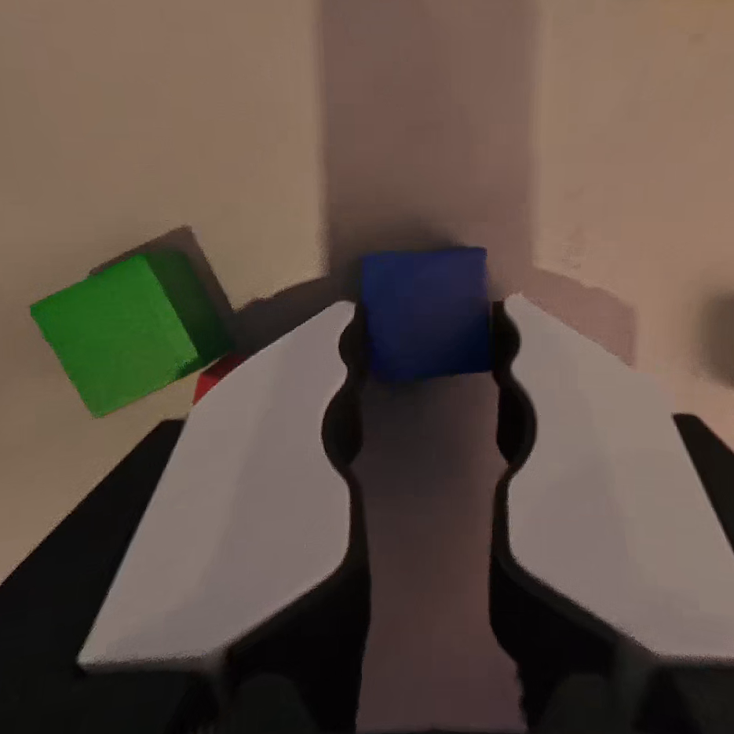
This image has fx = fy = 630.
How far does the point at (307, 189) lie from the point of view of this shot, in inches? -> 5.7 in.
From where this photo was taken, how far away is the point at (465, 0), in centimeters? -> 13.6 cm.
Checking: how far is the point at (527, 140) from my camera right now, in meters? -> 0.141 m.
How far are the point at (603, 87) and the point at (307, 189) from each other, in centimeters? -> 7.2 cm.
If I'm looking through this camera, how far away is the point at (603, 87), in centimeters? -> 13.8 cm.
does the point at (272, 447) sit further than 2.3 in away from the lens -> Yes.
